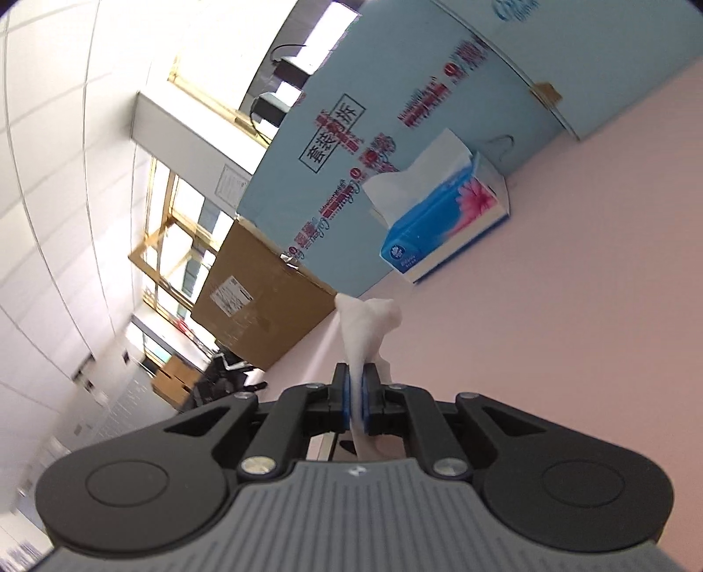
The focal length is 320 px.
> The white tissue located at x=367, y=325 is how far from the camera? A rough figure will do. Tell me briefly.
Along the camera's viewing axis, the white tissue located at x=367, y=325 is 14 centimetres out.
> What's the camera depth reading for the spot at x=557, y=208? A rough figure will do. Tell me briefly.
The estimated depth of the spot at x=557, y=208 from the camera is 24 centimetres.
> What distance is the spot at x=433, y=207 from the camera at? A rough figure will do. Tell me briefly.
In camera coordinates, the spot at x=433, y=207 has a depth of 34 centimetres.
